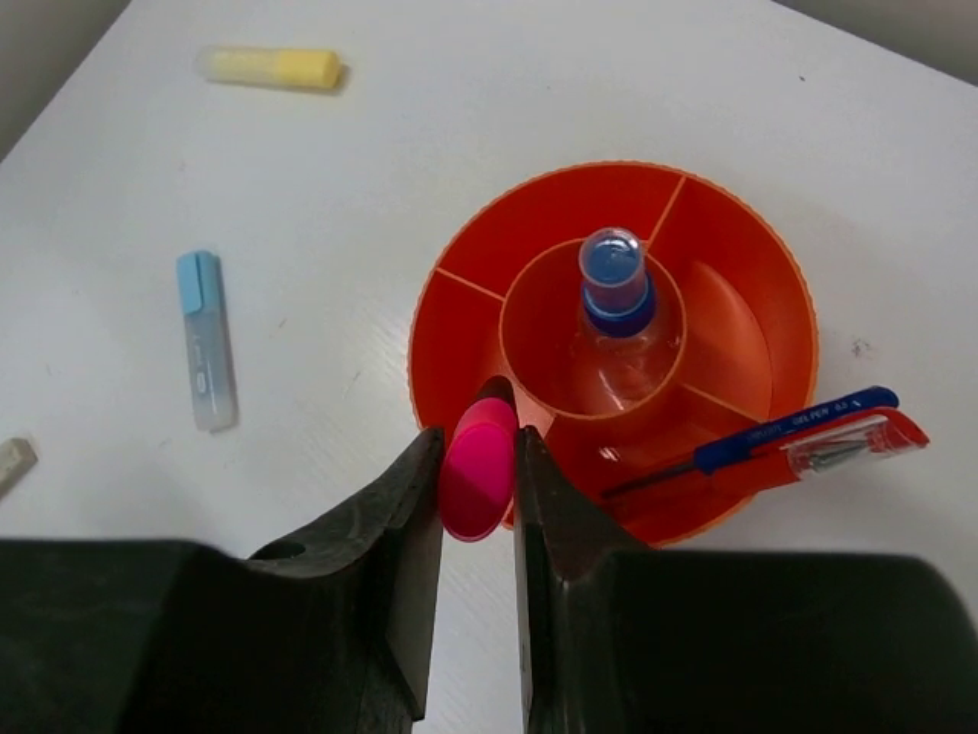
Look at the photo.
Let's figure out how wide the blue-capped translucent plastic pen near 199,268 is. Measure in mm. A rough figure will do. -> 24 mm
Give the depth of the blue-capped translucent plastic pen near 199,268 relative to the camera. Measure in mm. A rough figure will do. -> 376 mm
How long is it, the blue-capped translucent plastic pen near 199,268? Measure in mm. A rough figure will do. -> 115 mm
